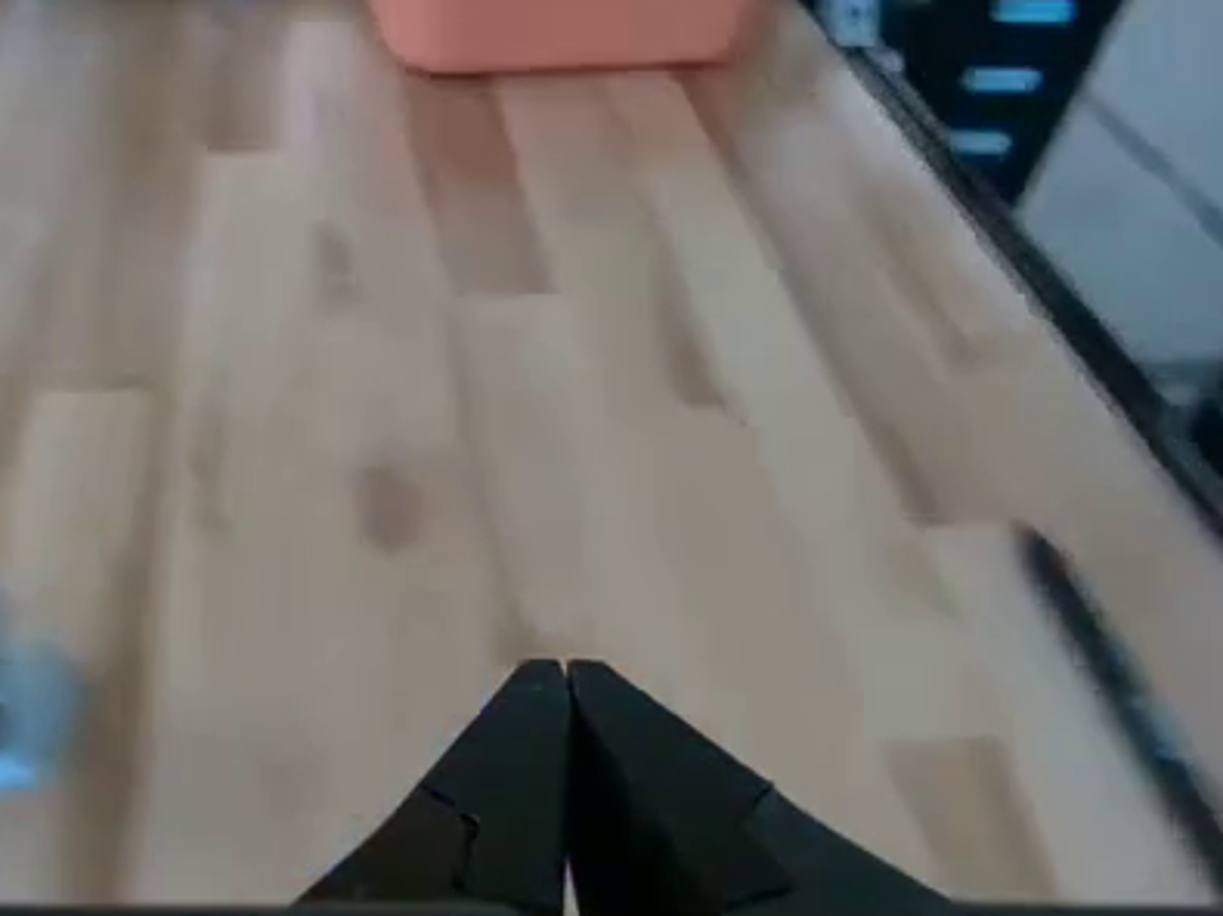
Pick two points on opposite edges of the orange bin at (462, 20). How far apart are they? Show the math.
Physical size: about 17.4 cm
Edges: (376, 23), (747, 23)
Size in the image = 747 - 376 = 371 px
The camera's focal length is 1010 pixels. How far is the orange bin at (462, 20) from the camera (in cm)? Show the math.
Distance from the camera = focal length * physical size / size in the image = 1010 * 17.4 / 371 = 47.4 cm
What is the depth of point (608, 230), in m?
0.393
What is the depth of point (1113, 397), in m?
0.342
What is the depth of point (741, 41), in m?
0.510
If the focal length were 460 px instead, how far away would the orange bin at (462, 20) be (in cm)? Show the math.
Distance from the camera = focal length * physical size / size in the image = 460 * 17.4 / 371 = 21.6 cm
